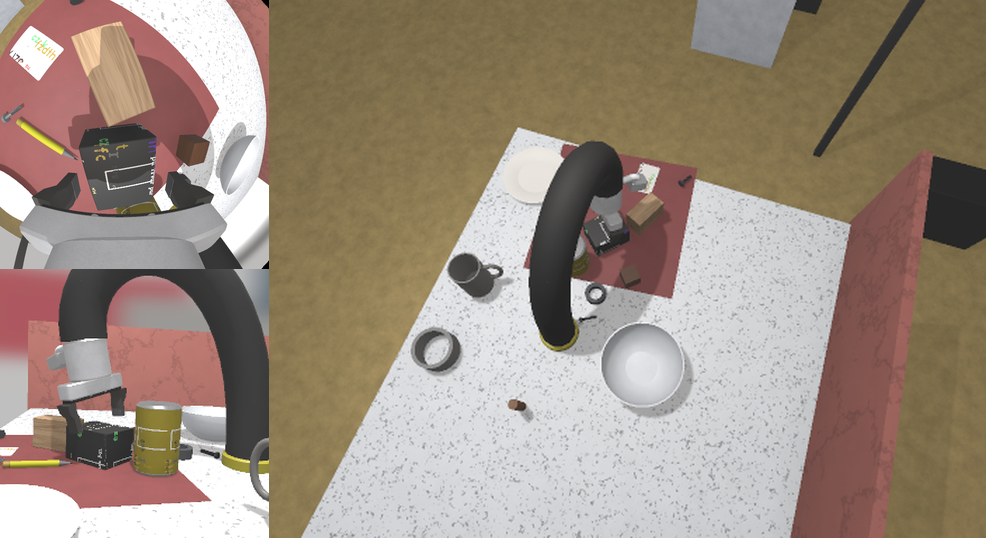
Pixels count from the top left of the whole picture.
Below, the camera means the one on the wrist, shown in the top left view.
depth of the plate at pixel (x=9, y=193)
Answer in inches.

5.2 in

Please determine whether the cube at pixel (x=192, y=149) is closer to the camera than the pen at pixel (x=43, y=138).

No

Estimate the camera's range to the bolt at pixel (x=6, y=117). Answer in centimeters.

9.7 cm

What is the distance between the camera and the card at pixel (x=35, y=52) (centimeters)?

9.3 cm

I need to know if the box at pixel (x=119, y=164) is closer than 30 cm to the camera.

Yes

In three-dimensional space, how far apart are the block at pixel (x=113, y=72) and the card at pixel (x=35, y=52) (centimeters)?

12.9 cm

